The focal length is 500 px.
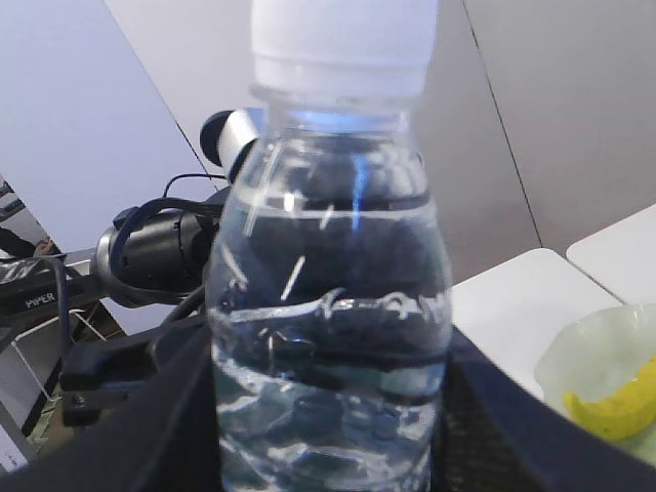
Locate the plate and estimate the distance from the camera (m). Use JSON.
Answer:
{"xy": [615, 347], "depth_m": 0.599}

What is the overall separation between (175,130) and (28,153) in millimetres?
390

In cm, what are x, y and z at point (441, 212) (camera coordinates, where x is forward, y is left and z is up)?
(145.0, -31.9, 4.1)

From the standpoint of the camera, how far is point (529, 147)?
138.9 cm

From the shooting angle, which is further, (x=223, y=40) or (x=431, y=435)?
(x=223, y=40)

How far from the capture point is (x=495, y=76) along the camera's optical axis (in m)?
1.313

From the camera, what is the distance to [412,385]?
0.286ft

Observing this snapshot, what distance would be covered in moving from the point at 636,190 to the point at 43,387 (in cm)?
314.4

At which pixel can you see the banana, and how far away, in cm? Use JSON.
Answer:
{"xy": [615, 404], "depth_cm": 52.3}

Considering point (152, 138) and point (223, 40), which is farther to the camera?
point (152, 138)

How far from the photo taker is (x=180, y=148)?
136.1 cm

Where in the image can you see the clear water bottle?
(334, 308)

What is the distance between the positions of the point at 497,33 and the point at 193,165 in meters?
0.860

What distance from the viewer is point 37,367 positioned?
9.866 ft

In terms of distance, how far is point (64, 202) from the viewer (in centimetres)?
138.7

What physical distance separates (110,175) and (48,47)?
0.341 m

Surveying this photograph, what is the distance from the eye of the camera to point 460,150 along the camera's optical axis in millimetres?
1390

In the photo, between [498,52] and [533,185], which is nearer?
[498,52]

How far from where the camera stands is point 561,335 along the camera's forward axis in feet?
1.984

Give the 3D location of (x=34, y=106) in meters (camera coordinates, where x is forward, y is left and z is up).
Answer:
(1.302, 0.759, 0.310)
